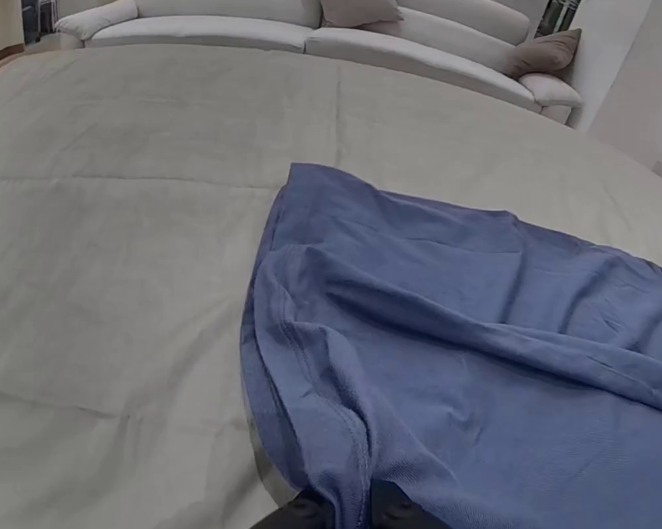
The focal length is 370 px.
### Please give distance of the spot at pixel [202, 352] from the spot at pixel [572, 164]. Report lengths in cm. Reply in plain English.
A string stretched from the spot at pixel [202, 352] to the spot at pixel [572, 164] would measure 67.4 centimeters.

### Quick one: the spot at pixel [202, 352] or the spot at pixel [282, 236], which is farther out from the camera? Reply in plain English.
As for the spot at pixel [282, 236] and the spot at pixel [202, 352], the farther away is the spot at pixel [282, 236].

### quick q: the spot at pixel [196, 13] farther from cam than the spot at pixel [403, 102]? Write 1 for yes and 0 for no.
1

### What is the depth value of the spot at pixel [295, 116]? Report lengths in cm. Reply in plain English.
From the viewpoint of this photo, the spot at pixel [295, 116] is 44.9 centimeters away.

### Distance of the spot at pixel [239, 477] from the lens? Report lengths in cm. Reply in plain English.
The spot at pixel [239, 477] sits 15.2 centimeters from the camera.

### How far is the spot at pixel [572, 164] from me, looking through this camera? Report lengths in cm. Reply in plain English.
The distance between the lens and the spot at pixel [572, 164] is 57.5 centimeters.

